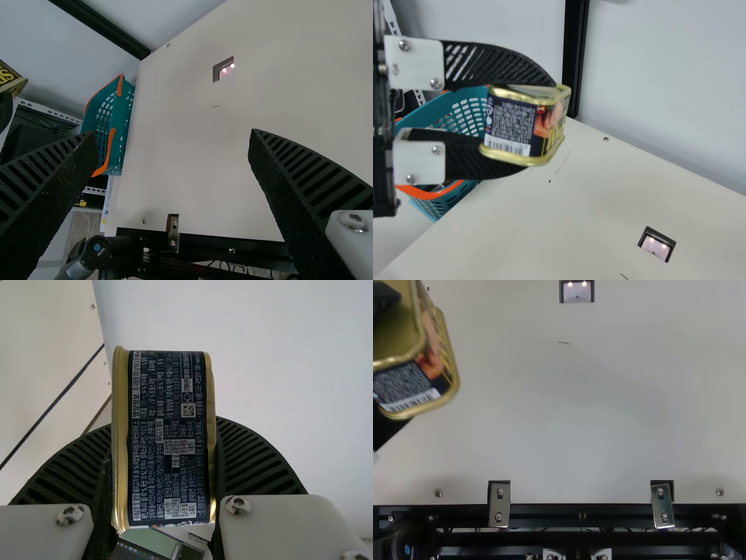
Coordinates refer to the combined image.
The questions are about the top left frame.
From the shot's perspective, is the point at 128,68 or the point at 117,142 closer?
the point at 117,142

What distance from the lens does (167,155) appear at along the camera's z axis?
2.001 ft

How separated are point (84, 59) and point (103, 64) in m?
0.076

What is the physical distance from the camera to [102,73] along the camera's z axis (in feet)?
3.401

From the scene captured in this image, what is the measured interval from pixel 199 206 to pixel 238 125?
0.626 feet

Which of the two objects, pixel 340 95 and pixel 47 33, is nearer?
pixel 340 95

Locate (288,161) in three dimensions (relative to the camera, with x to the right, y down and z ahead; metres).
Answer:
(0.040, 0.008, 0.089)

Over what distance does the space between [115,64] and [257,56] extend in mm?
682

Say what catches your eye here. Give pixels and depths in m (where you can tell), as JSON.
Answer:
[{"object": "teal basket", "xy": [118, 127], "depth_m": 0.767}, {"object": "can", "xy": [12, 78]}]

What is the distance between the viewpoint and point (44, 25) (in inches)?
31.14

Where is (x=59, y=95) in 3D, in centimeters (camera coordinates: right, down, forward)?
(-68.8, -23.7, 122.9)

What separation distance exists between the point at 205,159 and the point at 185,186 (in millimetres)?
80

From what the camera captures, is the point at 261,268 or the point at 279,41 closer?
the point at 261,268

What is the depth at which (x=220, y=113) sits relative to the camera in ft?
1.724

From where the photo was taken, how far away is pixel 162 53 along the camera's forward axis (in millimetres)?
787

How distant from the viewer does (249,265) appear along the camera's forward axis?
392 mm

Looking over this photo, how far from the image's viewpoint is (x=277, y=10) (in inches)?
19.54

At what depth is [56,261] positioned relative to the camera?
2335 millimetres
